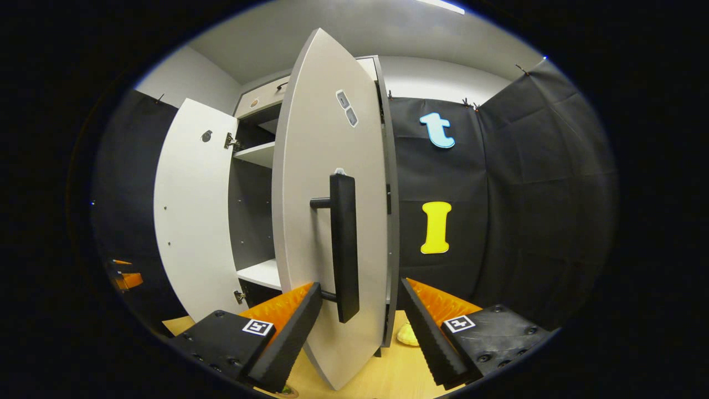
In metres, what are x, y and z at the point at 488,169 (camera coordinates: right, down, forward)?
(0.748, -0.221, 0.770)

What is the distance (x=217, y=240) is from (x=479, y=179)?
1.207 meters

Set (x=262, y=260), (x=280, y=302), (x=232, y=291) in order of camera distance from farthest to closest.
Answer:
(x=262, y=260) → (x=232, y=291) → (x=280, y=302)

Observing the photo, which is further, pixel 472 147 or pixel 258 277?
pixel 472 147

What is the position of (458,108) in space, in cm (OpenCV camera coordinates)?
(66.7, -70.7, 84.5)

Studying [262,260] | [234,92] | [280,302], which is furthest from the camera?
[234,92]

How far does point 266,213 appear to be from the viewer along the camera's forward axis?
65.0cm

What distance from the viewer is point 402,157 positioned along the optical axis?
89.6 centimetres

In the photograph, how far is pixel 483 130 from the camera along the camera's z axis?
0.764 metres

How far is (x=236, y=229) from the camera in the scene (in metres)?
0.488

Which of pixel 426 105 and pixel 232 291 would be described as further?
pixel 426 105

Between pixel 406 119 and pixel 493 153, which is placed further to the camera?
pixel 406 119

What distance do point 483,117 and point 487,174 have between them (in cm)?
41.9

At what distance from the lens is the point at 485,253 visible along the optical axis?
765 millimetres

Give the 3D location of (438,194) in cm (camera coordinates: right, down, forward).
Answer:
(43.6, -5.5, 85.3)

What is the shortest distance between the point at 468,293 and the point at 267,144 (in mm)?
1304

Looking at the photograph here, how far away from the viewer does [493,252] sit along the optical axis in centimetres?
70.4

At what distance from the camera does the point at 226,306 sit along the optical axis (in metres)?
0.356

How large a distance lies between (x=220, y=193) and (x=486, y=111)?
4.528 feet

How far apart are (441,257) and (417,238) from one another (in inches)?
7.68

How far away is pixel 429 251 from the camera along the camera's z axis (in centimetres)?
85.5

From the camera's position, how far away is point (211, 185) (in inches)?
15.29

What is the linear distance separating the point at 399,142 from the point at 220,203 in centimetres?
89.6
